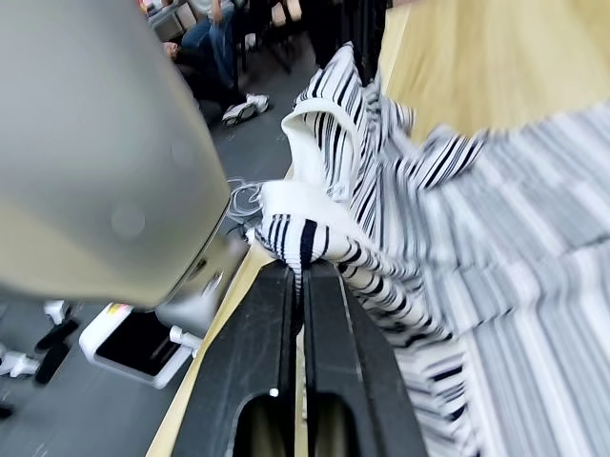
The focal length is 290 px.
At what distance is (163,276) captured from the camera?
205mm

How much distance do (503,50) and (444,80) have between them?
0.08 m

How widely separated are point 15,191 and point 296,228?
145mm

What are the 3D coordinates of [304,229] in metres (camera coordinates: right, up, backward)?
(0.000, 0.005, -0.088)

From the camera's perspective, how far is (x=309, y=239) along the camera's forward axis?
8.7 cm

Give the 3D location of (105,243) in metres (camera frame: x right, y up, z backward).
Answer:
(-0.117, 0.001, -0.171)

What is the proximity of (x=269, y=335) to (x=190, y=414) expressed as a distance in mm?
20

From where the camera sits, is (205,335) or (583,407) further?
(205,335)

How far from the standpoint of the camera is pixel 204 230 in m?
0.24

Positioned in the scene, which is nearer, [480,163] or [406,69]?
[480,163]

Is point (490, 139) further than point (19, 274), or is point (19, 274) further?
point (490, 139)

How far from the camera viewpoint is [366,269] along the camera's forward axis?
0.11m

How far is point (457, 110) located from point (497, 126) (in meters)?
0.05

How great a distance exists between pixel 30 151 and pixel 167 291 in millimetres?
112

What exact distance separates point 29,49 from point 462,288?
0.905 ft

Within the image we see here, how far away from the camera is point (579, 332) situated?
15.9 centimetres

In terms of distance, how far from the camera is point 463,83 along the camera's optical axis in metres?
0.35

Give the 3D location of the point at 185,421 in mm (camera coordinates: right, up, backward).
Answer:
(-22, -32, -53)

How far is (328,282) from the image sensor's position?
0.247 feet

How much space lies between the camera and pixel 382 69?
1.458 ft

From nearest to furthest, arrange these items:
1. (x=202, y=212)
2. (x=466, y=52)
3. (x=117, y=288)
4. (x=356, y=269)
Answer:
(x=356, y=269) < (x=117, y=288) < (x=202, y=212) < (x=466, y=52)

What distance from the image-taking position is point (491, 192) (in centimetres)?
23.5

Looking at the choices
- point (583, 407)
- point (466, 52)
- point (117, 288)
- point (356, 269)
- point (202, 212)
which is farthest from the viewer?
point (466, 52)
